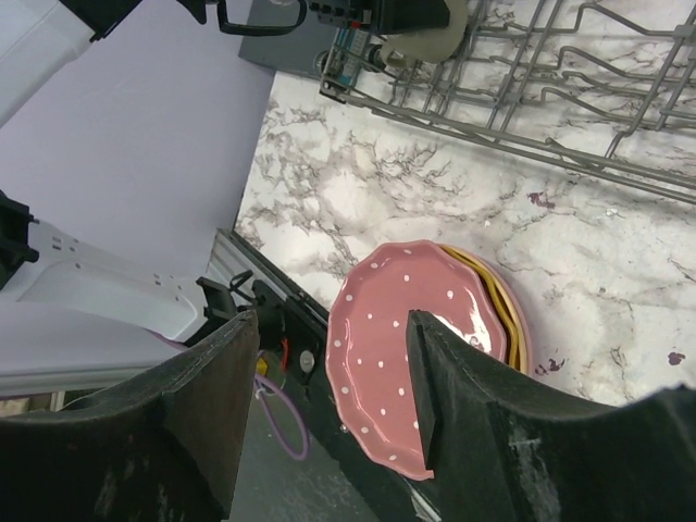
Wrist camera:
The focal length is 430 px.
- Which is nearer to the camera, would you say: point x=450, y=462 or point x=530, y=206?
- Going with point x=450, y=462.
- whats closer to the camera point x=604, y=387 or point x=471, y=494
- Point x=471, y=494 is the nearer one.
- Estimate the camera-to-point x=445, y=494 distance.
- 9.6cm from the camera.
